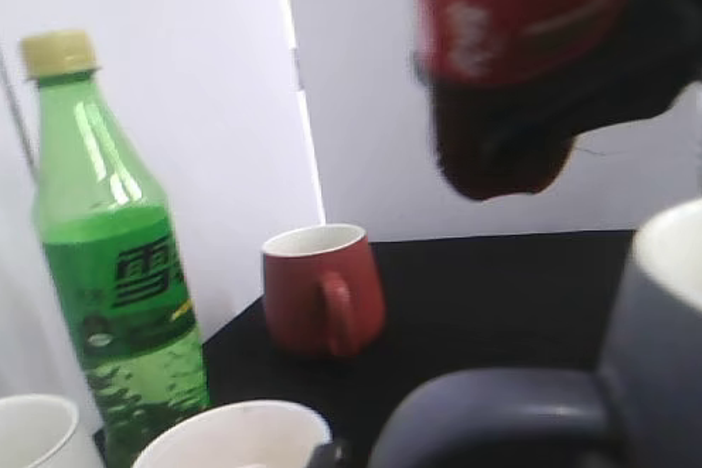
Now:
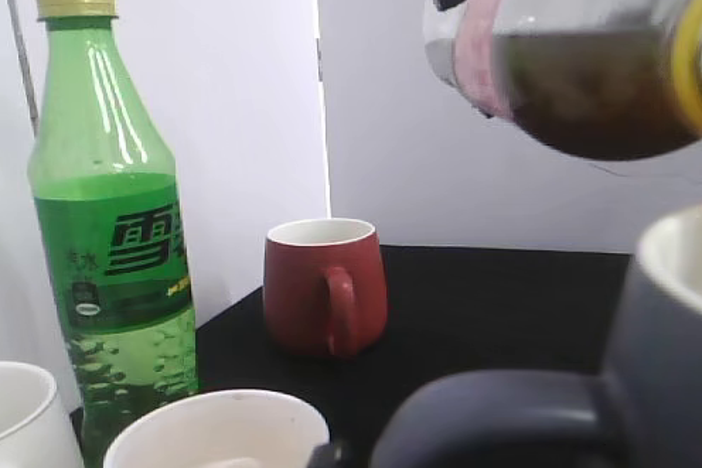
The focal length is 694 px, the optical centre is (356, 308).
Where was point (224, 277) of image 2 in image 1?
[225, 290]
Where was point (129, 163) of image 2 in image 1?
[125, 202]
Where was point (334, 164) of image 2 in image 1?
[322, 169]
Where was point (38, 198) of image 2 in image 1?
[45, 243]
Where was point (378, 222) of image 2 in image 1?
[369, 222]
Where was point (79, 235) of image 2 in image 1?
[86, 273]
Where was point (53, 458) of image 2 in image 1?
out of view
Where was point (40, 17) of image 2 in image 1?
[28, 77]
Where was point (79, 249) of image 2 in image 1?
[87, 286]
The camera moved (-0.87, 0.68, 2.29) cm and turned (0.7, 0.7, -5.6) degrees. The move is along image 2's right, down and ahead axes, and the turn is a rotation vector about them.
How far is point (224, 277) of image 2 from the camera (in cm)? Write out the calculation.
In image 1: (225, 290)
Lens distortion: small
Corrected for the turn = (225, 290) rotated by (-0.7, -0.7, 5.6) degrees = (218, 285)
Disparity in y = 285 - 277 = 8 px, too small to triangulate
Depth by eye: about 59.1 cm
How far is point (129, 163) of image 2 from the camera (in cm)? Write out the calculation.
In image 1: (125, 202)
Lens distortion: small
Corrected for the turn = (125, 202) rotated by (-0.7, -0.7, 5.6) degrees = (127, 188)
Disparity in y = 188 - 163 = 25 px
Pixels from centre = 188 - 308 = -120 px
Depth = (focal length * move down - pixels from centre * move ahead) / disparity = (694 * 0.68 - (-120) * 2.29) / 25 = (471.92 - (-274.8)) / 25 = 746.72 / 25 = 29.9 cm
